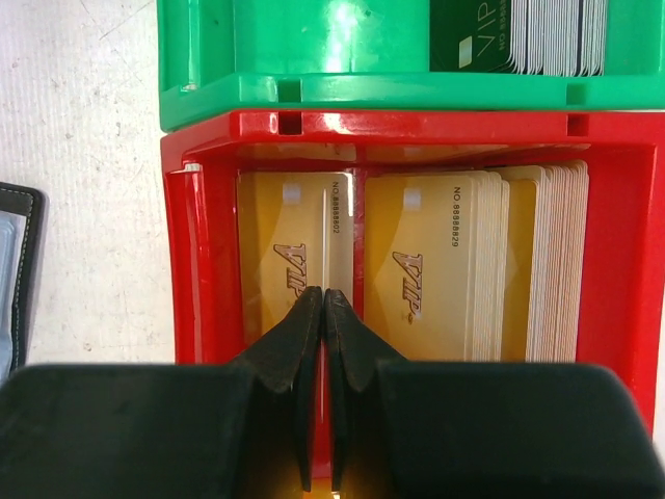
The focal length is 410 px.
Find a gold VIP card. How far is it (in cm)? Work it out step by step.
Location: (294, 215)
Opposite edges: (240, 258), (352, 258)
Apparent span = 352 - 240 = 112 px
True span ≈ 5.5 cm
Distance from the camera = focal length * true span / apparent span = 410 * 5.5 / 112 = 20.1 cm
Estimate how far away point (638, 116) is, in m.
0.125
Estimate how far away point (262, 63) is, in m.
0.191
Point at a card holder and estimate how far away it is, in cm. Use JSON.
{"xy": [22, 203], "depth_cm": 19.5}
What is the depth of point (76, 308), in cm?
20.4
